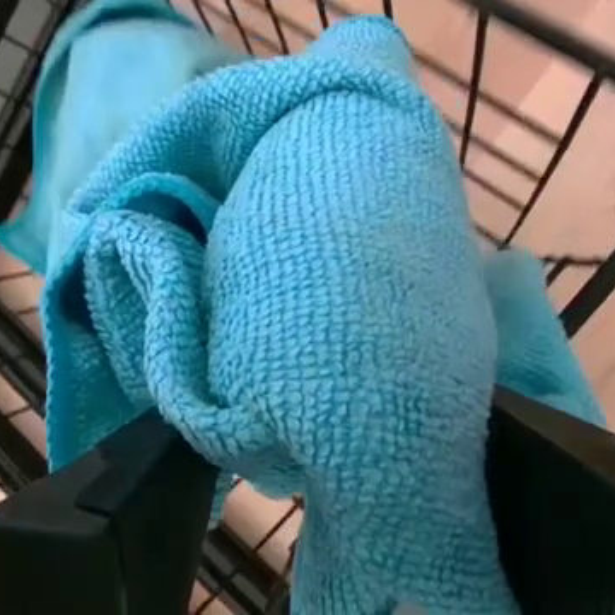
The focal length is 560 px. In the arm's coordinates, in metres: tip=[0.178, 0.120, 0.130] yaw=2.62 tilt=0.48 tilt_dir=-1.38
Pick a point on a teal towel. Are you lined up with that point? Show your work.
Teal towel: at (313, 291)
Where the gripper would land: (334, 409)
Error right in the picture ≈ 0.005 m, ignoring height (the point only appears left of the landing spot because of the viewpoint)
Error up in the picture ≈ 0.021 m
Picture right, in the arm's axes = (cos(yaw), sin(yaw)) = (cos(2.62), sin(2.62)) = (-0.867, 0.498)
Picture up, in the arm's axes = (-sin(yaw), cos(yaw)) = (-0.498, -0.867)
Move = error right · picture right + error up · picture up = 0.005 · (-0.867, 0.498) + 0.021 · (-0.498, -0.867) = (-0.015, -0.016) m
Target = tip + move = (0.178, 0.120) + (-0.015, -0.016) = (0.163, 0.104) m
Length of the move = √((-0.015)² + (-0.016)²) = 0.022 m
Lined up (within 0.02 m)? 0.022 ≥ 0.02, so no
